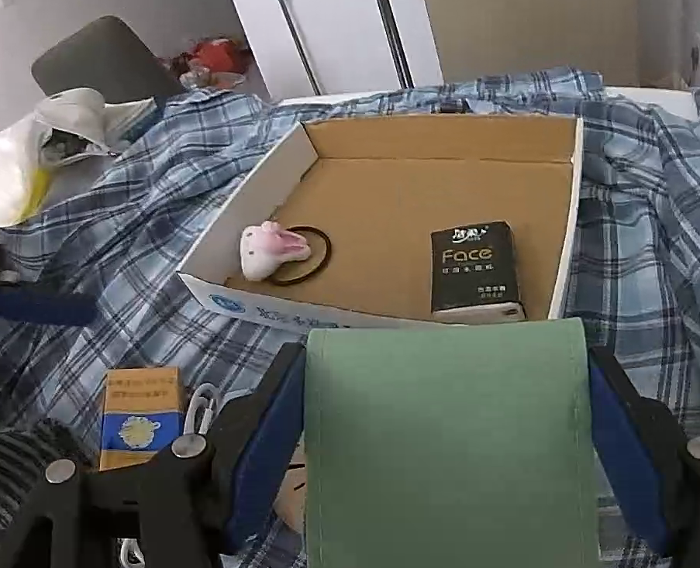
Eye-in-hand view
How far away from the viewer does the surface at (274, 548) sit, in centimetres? 21.1
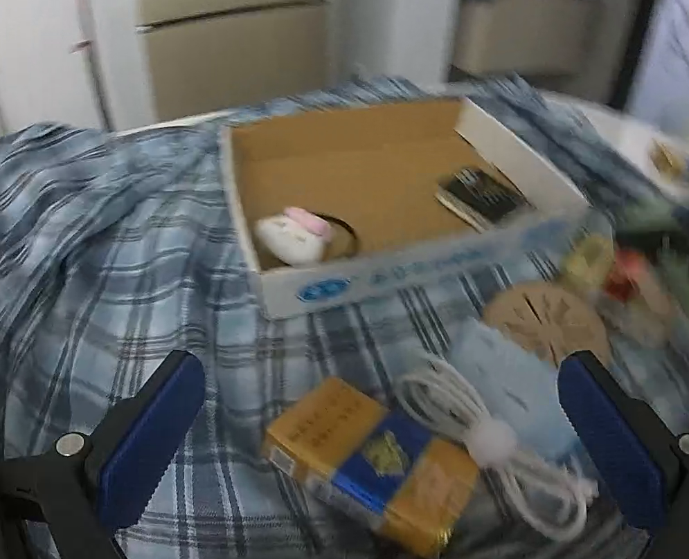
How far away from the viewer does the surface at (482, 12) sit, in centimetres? 123.7
